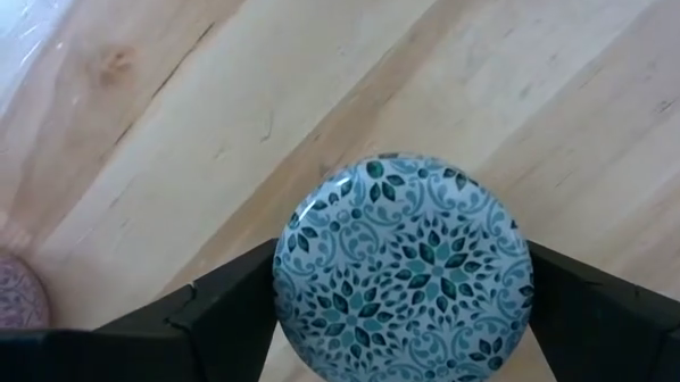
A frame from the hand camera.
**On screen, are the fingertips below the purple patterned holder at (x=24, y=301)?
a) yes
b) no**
b) no

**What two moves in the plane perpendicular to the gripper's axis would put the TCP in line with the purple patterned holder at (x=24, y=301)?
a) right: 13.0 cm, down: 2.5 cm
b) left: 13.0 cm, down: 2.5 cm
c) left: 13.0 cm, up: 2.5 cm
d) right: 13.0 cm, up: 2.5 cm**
b) left: 13.0 cm, down: 2.5 cm

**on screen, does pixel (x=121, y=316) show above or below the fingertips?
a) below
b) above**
a) below

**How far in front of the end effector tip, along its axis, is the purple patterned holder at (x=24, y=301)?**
1.0 cm.

